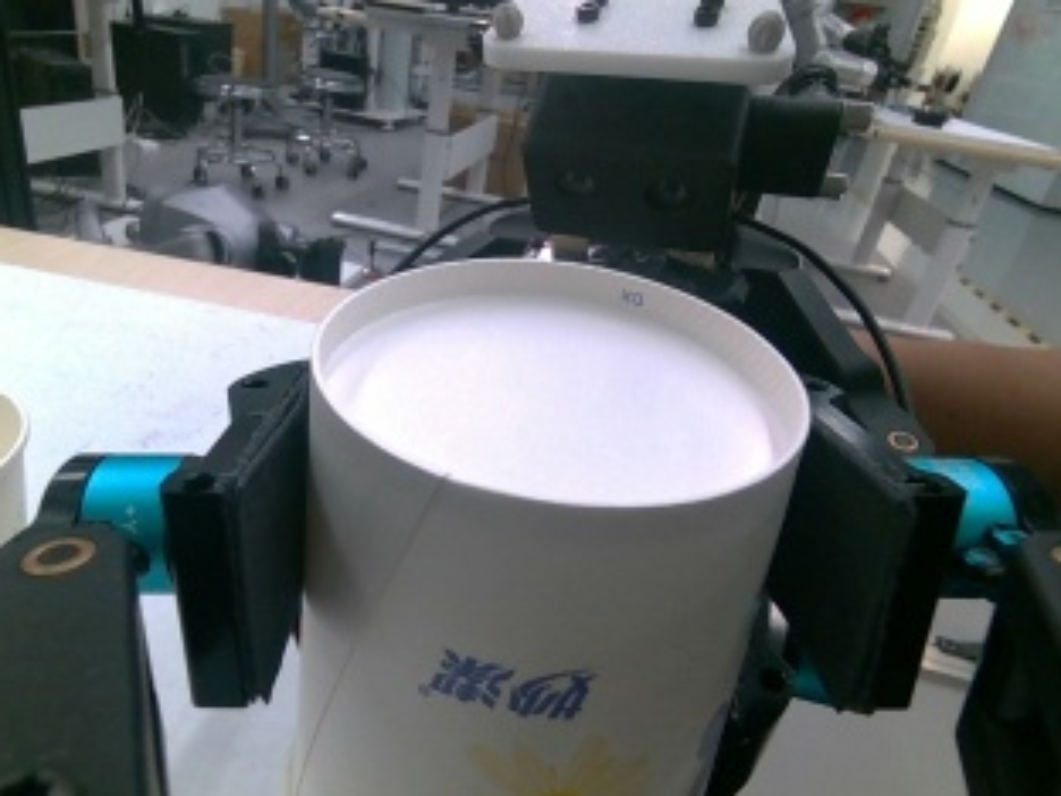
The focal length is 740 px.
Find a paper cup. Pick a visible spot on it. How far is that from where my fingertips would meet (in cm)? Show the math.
Where the fingertips would meet: at (522, 456), depth ≈ 11.4 cm
Paper cup: at (562, 416), depth ≈ 8.5 cm
Ahead = object depth − fingertip depth = 8.5 − 11.4 = -2.9 cm
Right of the fingertips ≈ 0.2 cm
Down from the fingertips ≈ -0.6 cm
Total distance = √(ahead² + right² + down²) = √((-2.9)² + 0.2² + (-0.6)²) = 3.0 cm
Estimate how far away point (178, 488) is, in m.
0.074
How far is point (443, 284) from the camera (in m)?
0.109
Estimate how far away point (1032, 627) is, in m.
0.062
